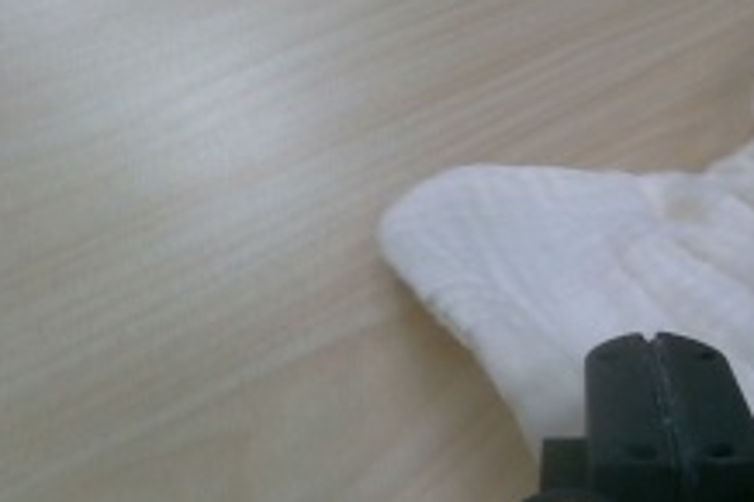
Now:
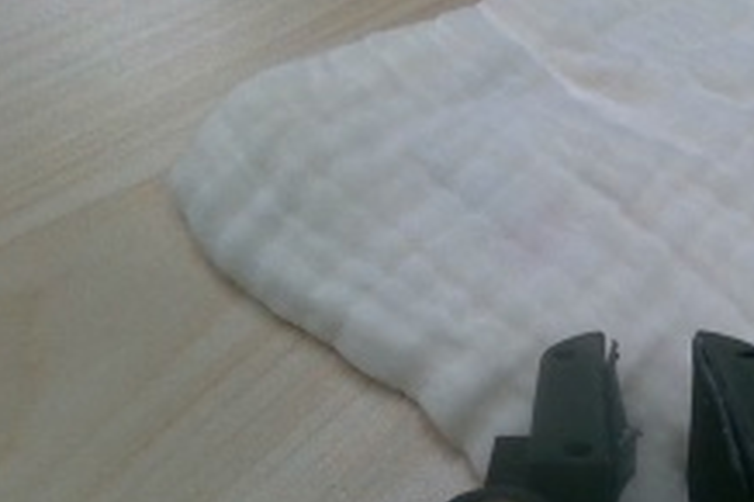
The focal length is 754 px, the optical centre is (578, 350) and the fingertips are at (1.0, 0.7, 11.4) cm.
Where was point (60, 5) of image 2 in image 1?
[263, 207]
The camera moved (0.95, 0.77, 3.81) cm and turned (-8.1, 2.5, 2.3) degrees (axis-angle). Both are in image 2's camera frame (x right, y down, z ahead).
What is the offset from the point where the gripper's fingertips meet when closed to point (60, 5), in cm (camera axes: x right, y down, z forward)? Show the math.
Match in image 1: (263, 207)
Lens distortion: small
Corrected for the turn = (263, 207) rotated by (8.1, -2.5, -2.3) degrees = (203, 103)
Shift in x = 203 - 60 = 143 px
Pixels from centre = 203 - 578 = -375 px
Depth = (focal length * move right - pixels from centre * move ahead) / shift = (754 * 0.95 - (-375) * 3.81) / 143 = (716.3 - (-1428.75)) / 143 = 2145.05 / 143 = 15.0 cm
Right of the camera ~ -10.4 cm
Down from the camera ~ -7.0 cm
Offset = (right, down, depth) - fingertips = (-10.4, -7.0, 15.0) - (1.0, 0.7, 11.4) = (-11.4, -7.7, 3.6) cm
Would the fingertips close on that exact spot? no
